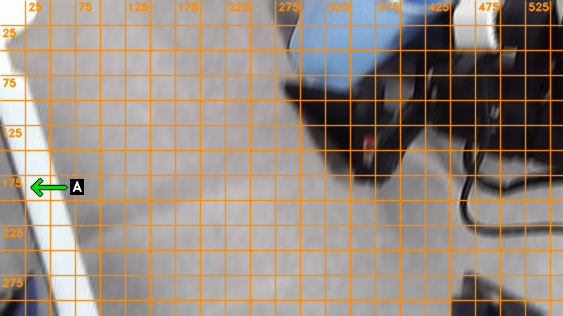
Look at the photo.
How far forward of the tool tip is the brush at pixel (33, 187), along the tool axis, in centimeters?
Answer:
Roughly 22.5 cm.
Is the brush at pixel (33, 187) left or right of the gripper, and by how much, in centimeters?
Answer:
Left 11.0 cm.
